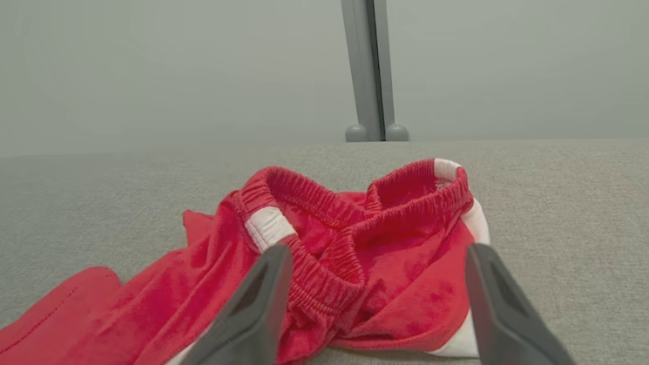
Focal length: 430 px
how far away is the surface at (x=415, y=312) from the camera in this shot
About 0.190 meters from the camera.
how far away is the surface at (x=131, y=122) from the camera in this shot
About 0.895 meters from the camera.
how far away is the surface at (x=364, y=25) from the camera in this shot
About 0.687 meters from the camera.
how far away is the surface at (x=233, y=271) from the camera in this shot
About 0.212 meters from the camera.
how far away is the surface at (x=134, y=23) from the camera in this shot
About 0.777 meters from the camera.
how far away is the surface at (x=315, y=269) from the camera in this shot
About 0.188 meters from the camera.
